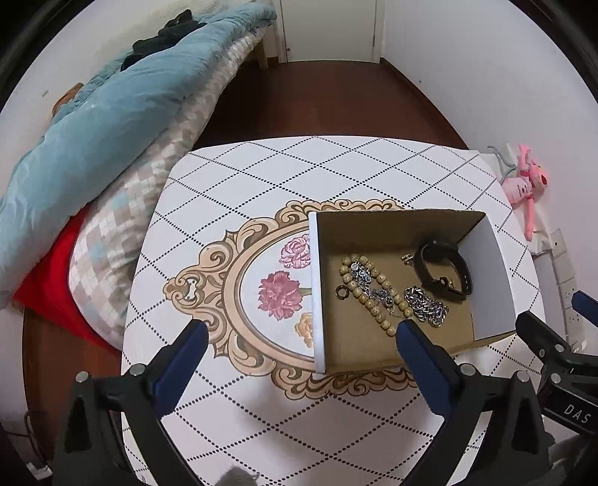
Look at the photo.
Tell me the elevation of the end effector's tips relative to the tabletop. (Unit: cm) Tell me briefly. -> I'd estimate 8.0 cm.
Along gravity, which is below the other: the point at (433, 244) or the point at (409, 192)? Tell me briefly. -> It's the point at (409, 192).
